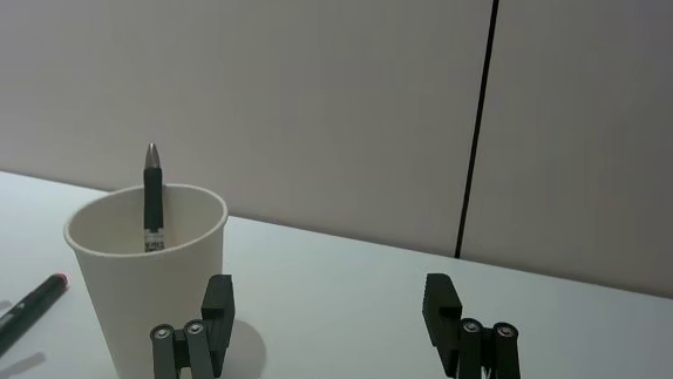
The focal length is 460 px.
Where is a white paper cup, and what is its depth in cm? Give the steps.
Location: (142, 290)
Edge pixels: (96, 312), (221, 264)
Apparent size = √((221 - 96)² + (312 - 264)²) = 134 px
Actual size ≈ 7.1 cm
Depth = focal length × actual size / apparent size = 460 × 7.1 / 134 = 24.4 cm
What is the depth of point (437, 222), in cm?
43.4
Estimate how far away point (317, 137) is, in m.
0.45
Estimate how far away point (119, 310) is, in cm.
23.7
